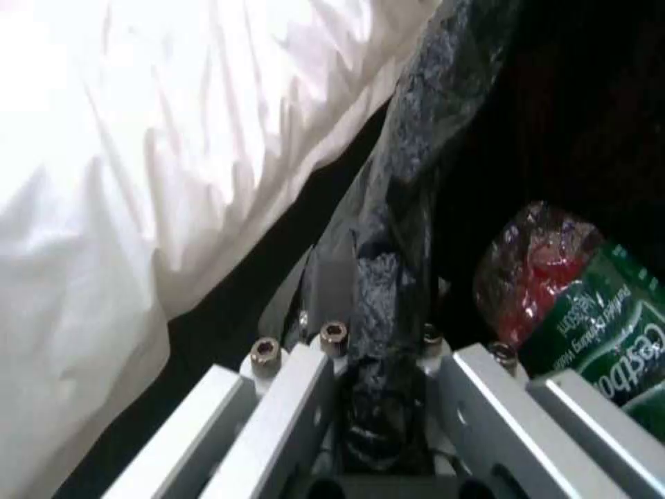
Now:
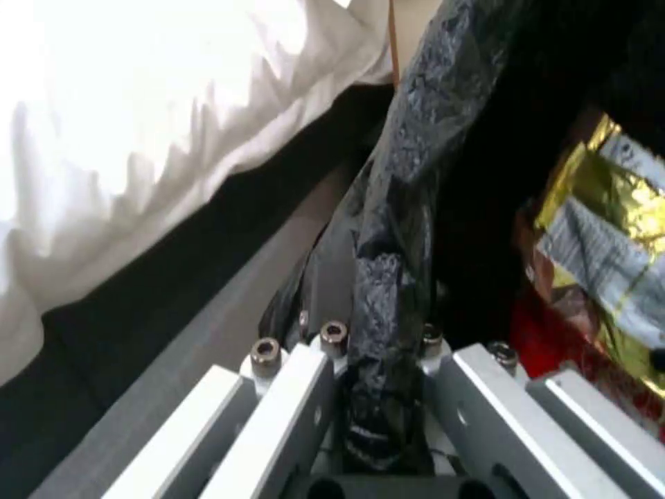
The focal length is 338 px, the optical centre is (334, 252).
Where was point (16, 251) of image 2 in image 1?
[157, 268]
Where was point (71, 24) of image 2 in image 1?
[176, 46]
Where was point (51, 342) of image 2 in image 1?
[174, 348]
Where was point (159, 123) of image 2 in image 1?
[254, 130]
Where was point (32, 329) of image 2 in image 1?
[167, 338]
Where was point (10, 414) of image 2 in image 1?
[147, 415]
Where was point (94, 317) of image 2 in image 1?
[205, 322]
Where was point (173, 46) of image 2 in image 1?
[259, 52]
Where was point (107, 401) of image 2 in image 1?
hidden
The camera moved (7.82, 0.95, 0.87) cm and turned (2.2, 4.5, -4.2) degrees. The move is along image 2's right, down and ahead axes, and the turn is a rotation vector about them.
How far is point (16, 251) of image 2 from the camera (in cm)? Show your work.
Match in image 1: (157, 268)
Lens distortion: small
Corrected for the turn = (157, 268) rotated by (-2.2, -4.5, 4.2) degrees = (120, 267)
Shift in x = 120 - 16 = 104 px
Pixels from centre = 120 - 334 = -214 px
Depth = (focal length * move right - pixels from centre * move ahead) / shift = (338 * 7.82 - (-214) * 0.87) / 104 = (2643.16 - (-186.18)) / 104 = 2829.34 / 104 = 27.2 cm
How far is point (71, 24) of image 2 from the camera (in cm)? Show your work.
Match in image 1: (176, 46)
Lens distortion: small, but non-square pixels can throw off triangulation
Depth ≈ 31.3 cm
